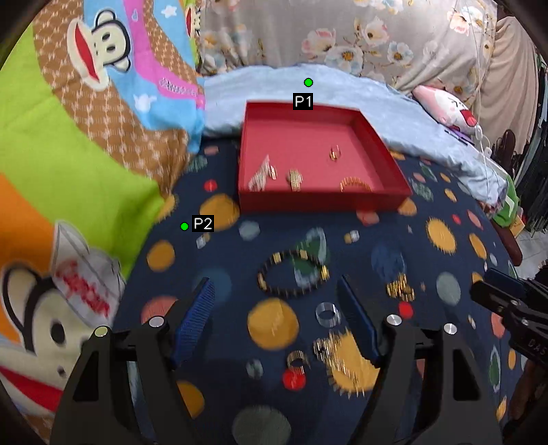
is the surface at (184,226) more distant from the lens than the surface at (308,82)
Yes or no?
no
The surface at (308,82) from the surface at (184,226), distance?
My estimate is 885mm.
